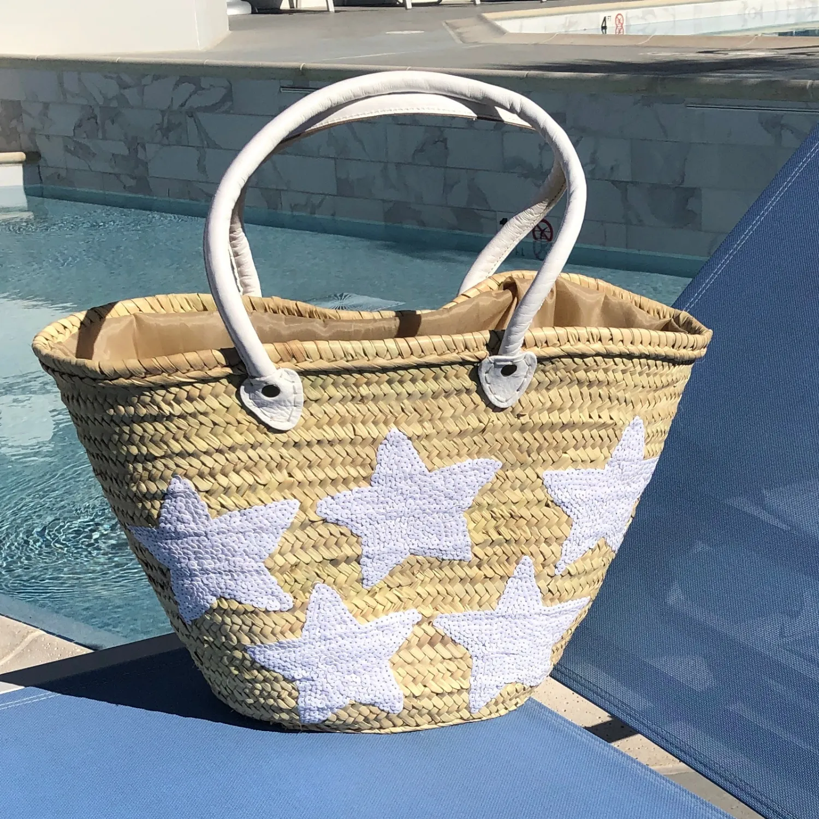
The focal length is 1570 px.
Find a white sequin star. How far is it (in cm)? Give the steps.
Pixel: (409, 508)
Opposite edges: (331, 522), (499, 467)
Size in pixels = sqrt((499 - 331)^2 + (522 - 467)^2) = 177 px
Actual size ≈ 12.7 cm
Depth = focal length * actual size / size in pixels = 1570 * 12.7 / 177 = 112.6 cm
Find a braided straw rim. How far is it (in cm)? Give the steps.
Pixel: (366, 349)
Opposite edges: (37, 349), (705, 329)
Size in pixels = sqrt((705 - 37)^2 + (349 - 329)^2) = 668 px
Actual size ≈ 46.2 cm
Depth = focal length * actual size / size in pixels = 1570 * 46.2 / 668 = 108.6 cm
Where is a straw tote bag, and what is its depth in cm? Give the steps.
Pixel: (378, 455)
Opposite edges: (137, 553), (697, 322)
Size in pixels = sqrt((697 - 137)^2 + (553 - 322)^2) = 606 px
Actual size ≈ 43.6 cm
Depth = focal length * actual size / size in pixels = 1570 * 43.6 / 606 = 113.0 cm
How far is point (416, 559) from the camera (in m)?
1.150
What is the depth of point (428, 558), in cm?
115.3
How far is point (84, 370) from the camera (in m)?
1.050
